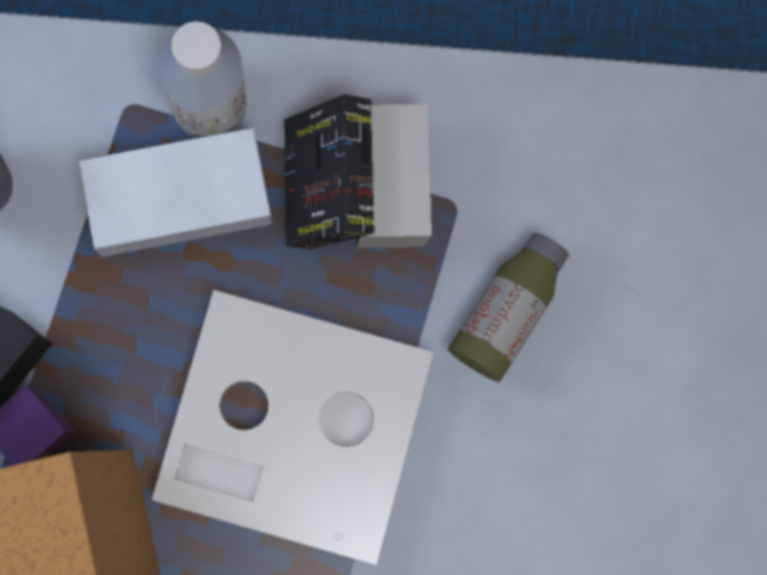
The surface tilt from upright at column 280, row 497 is 90 degrees.
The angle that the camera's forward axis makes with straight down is 9 degrees.
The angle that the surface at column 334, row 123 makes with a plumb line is 34 degrees.
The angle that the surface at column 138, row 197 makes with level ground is 0 degrees.
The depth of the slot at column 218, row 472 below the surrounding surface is 1 centimeter.
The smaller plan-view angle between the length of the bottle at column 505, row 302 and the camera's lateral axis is 57 degrees.
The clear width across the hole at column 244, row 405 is 3 centimeters.
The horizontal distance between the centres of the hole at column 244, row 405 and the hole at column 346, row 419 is 7 centimeters.
